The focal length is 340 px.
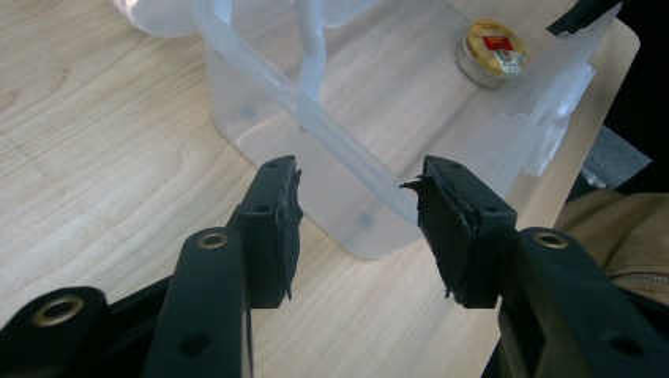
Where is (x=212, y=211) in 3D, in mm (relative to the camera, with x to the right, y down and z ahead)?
(-81, 15, 227)

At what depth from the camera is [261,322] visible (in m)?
0.21

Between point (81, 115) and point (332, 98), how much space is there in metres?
0.18

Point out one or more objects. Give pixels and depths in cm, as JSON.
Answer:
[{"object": "tin", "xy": [491, 51], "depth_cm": 33.2}]

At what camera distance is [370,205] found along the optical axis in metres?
0.26

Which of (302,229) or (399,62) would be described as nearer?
(302,229)

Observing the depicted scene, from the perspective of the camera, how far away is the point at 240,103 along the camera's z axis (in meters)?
0.20

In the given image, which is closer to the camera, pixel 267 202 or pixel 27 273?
pixel 267 202

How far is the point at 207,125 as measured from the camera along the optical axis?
250 mm

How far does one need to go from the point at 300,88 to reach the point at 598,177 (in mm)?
1528

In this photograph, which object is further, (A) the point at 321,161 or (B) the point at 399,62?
(B) the point at 399,62

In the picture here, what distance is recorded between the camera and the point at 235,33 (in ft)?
0.54

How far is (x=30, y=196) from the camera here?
0.20m

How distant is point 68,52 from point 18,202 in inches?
4.51

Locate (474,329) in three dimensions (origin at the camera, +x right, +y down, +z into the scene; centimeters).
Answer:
(10.0, 10.1, 24.4)

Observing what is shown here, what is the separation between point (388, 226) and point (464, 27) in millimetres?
262

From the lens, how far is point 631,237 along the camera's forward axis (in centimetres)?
29.2

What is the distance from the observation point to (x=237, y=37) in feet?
0.53
